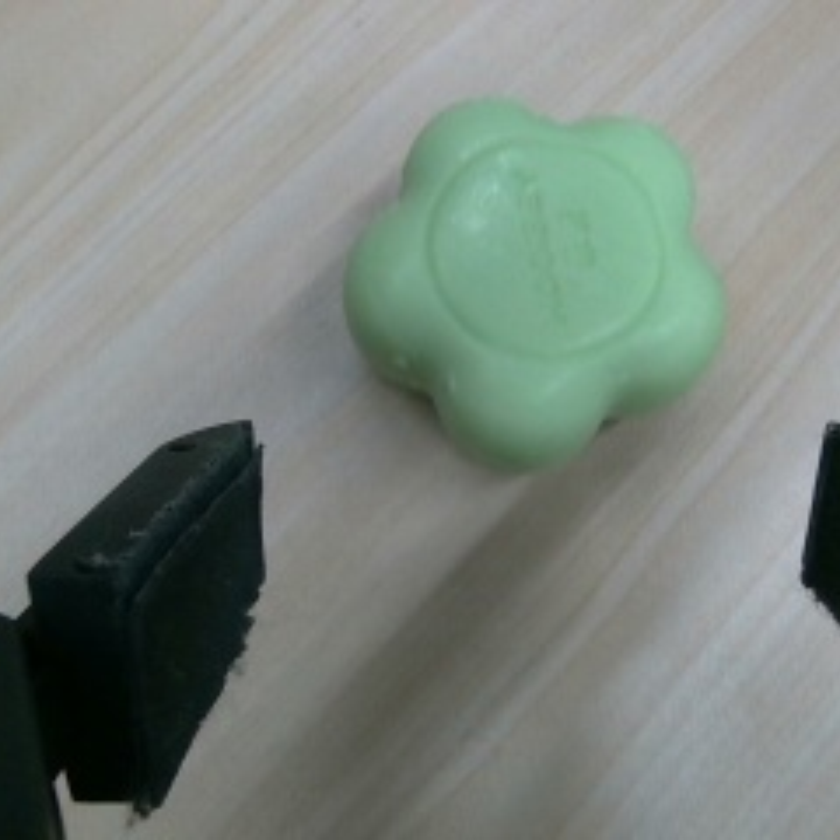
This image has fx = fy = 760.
What gripper opening do I need for the soap?
[1] 374 millimeters
[2] 200 millimeters
[3] 58 millimeters
[4] 107 millimeters
[3]

